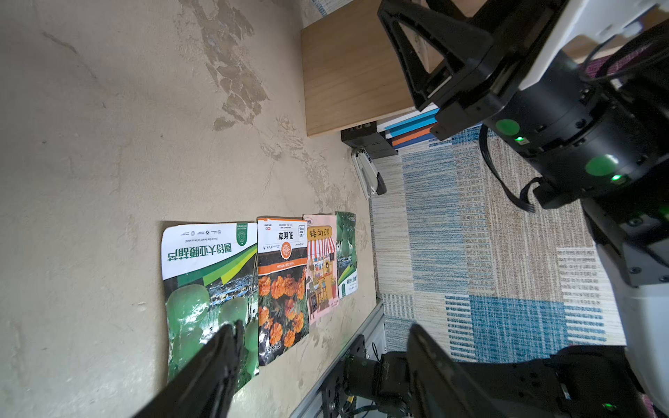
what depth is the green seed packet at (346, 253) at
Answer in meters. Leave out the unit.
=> 0.534
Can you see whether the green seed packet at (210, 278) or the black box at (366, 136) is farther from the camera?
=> black box
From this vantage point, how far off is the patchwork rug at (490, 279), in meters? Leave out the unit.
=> 0.618
